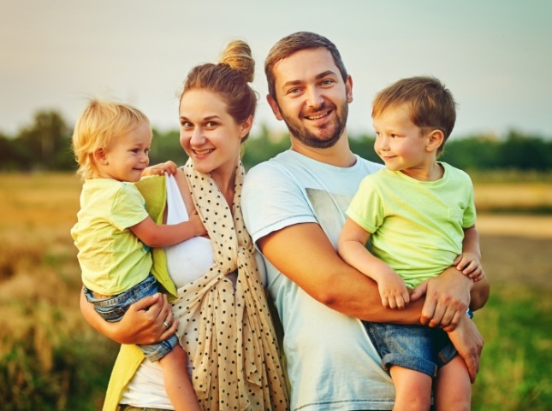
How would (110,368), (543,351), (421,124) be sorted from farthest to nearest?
(543,351), (110,368), (421,124)

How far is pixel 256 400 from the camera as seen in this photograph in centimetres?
264

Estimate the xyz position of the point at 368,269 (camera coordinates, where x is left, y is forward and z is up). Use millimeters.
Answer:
(-352, 2354, -244)

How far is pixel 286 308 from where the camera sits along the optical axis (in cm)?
267

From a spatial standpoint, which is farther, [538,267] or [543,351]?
[538,267]

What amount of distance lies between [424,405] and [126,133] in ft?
5.12

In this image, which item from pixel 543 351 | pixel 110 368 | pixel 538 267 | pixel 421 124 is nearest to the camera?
pixel 421 124

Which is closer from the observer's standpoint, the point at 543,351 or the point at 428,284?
the point at 428,284

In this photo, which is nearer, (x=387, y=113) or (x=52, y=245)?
(x=387, y=113)

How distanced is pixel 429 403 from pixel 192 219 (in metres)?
1.20

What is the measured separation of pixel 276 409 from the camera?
269 cm

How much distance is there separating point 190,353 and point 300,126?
1.12 metres

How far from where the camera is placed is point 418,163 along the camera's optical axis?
241 centimetres

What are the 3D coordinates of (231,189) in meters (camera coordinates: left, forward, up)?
(0.20, 2.85, 0.07)

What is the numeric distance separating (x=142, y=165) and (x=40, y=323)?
16.5 feet

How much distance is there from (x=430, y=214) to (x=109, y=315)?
134 cm

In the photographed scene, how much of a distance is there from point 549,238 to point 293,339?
16.5 m

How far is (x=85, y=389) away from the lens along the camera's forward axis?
6.50m

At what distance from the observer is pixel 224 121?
2.71 m

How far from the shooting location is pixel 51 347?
6.47 m

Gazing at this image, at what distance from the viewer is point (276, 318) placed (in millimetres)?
2836

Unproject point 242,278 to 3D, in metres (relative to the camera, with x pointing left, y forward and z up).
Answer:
(0.14, 2.61, -0.31)

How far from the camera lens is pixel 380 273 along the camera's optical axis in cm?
234
